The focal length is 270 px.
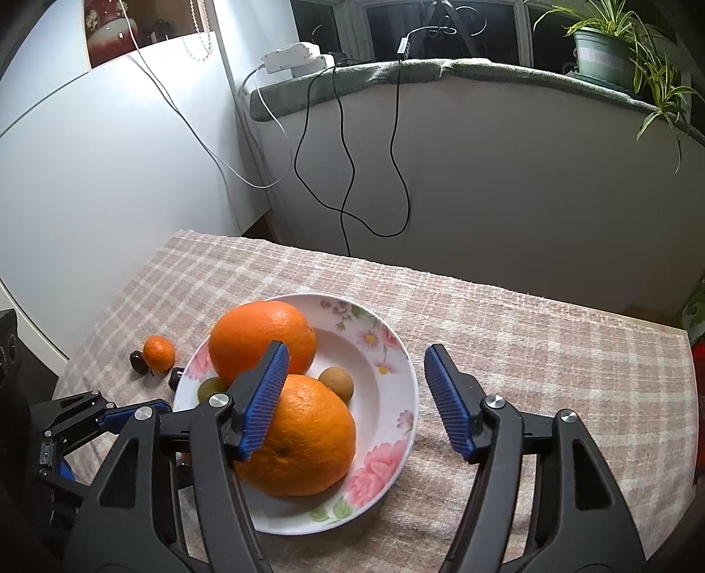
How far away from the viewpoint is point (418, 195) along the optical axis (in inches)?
19.59

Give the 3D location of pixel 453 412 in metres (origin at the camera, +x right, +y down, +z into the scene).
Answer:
(0.033, 0.044, 0.078)

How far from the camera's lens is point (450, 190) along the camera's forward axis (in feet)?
1.505

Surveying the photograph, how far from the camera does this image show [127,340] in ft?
0.846

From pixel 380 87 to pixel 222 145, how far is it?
0.373 metres

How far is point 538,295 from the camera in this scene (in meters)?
0.507

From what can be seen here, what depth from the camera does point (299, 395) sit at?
0.402 ft

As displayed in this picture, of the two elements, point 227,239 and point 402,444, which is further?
point 227,239

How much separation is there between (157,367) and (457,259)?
56.0cm

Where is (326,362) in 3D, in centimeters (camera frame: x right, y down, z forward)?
(-2.1, 6.4, 19.9)

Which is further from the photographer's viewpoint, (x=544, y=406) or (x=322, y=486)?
(x=544, y=406)

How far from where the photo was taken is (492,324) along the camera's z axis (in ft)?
0.670

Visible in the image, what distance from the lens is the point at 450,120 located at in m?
0.367

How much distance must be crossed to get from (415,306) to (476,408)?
0.541ft

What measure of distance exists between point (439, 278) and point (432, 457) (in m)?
0.163

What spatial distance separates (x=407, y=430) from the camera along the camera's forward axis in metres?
0.131

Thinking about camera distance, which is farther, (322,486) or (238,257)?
(238,257)

